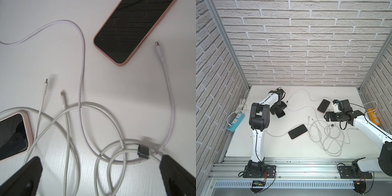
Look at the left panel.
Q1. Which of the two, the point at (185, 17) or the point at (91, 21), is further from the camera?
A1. point at (91, 21)

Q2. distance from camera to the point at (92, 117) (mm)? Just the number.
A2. 224

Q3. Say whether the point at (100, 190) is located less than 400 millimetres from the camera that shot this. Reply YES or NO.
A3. YES

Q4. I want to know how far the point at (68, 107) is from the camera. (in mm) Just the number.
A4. 241

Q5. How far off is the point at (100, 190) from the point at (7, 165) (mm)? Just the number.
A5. 204

